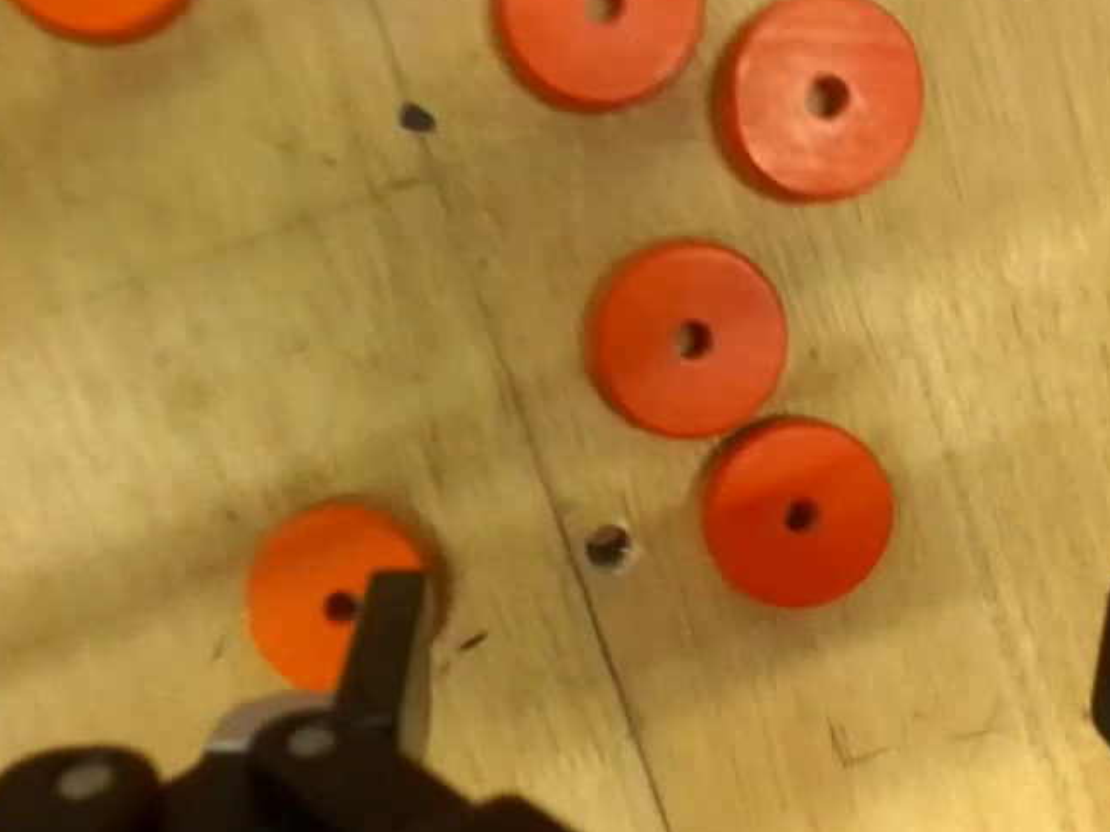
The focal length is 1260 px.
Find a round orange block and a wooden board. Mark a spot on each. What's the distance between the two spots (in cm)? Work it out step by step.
Round orange block: at (799, 499), depth ≈ 24.0 cm
Wooden board: at (112, 301), depth ≈ 22.7 cm
Gap in the image plane ≈ 13.2 cm
Depth gap = 24.0 - 22.7 = 1.3 cm
Distance = √(gap in the image plane² + depth gap²) = √(13.2² + 1.3²) = 13.3 cm
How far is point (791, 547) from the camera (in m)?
0.240
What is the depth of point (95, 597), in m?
0.238
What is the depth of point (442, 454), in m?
0.238
